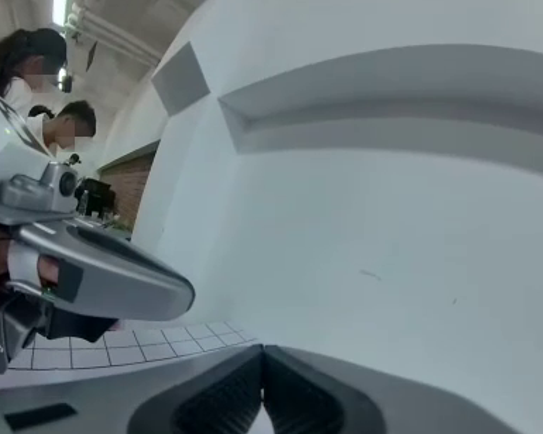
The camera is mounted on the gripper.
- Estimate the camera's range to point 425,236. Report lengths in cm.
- It's roughly 36.9 cm from the lens.
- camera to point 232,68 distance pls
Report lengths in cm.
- Roughly 66.7 cm from the viewpoint.
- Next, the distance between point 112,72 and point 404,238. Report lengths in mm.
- About 4370 mm, straight-line.
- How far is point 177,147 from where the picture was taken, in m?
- 0.731 m, roughly.
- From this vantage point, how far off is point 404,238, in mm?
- Point 404,238 sits about 394 mm away.
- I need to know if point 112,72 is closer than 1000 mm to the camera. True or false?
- False.
